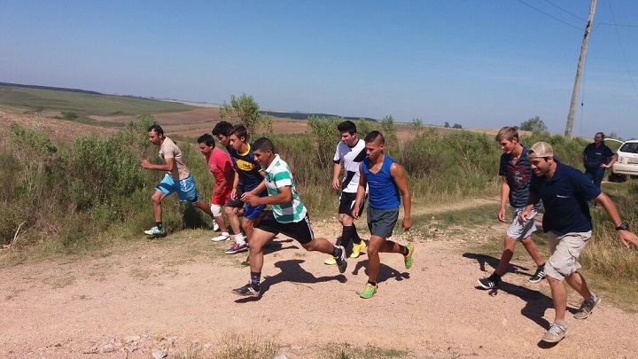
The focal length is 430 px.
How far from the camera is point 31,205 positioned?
23.4ft

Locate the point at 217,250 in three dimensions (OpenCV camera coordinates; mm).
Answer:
(-1567, 1095, 6688)

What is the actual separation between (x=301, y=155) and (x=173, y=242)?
21.6ft

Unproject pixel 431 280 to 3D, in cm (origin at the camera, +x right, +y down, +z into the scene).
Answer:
(146, 132, 564)

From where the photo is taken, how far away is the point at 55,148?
9.21 metres

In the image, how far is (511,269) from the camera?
6098mm

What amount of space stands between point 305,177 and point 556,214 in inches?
311

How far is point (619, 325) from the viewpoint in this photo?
4473 mm

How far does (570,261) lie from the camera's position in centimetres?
411

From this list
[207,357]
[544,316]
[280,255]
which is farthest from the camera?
[280,255]

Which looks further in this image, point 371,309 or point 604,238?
point 604,238

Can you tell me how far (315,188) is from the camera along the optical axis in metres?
10.5

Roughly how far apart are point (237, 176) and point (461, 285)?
3.40 metres

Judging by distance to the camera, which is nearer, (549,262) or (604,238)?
(549,262)

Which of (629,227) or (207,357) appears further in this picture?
(629,227)

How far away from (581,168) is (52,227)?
63.0 ft

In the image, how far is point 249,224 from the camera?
588 centimetres

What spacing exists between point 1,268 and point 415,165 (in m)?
11.6

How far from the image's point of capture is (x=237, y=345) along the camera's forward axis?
384 centimetres

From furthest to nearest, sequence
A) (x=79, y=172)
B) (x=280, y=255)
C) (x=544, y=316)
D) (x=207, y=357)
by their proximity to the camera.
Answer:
(x=79, y=172), (x=280, y=255), (x=544, y=316), (x=207, y=357)

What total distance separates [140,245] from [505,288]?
535cm

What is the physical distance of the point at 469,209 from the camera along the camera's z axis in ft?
33.7

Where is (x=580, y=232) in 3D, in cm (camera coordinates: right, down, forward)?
(250, 51, 414)
